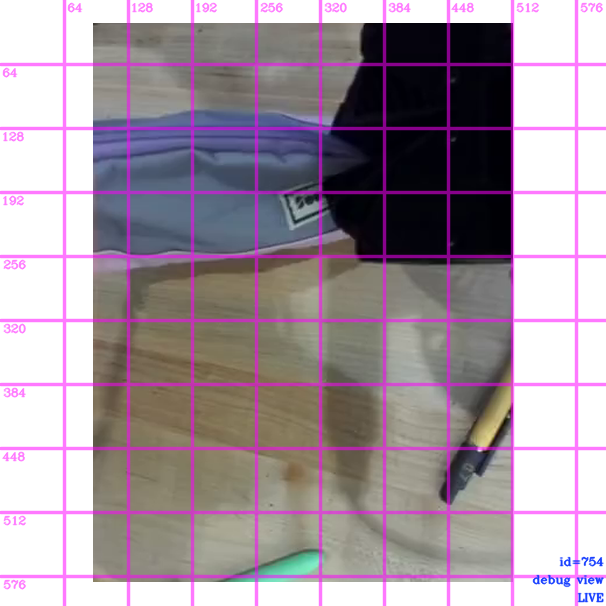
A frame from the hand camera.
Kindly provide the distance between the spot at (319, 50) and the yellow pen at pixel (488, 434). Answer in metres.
About 0.262 meters apart.
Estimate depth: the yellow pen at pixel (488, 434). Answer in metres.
About 0.227 meters.
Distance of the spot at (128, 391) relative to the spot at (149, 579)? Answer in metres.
It's about 0.109 meters.
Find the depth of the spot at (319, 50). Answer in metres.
The depth is 0.280 meters.
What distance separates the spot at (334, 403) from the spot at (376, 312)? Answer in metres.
Somewhere around 0.059 meters.
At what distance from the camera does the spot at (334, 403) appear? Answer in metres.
It's 0.254 meters away.
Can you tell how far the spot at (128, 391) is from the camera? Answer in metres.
I'd estimate 0.280 meters.
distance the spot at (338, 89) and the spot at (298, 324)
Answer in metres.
0.158 meters
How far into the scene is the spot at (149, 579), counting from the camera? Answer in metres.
It's about 0.264 meters away.
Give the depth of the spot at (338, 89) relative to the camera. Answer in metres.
0.274 meters, roughly.
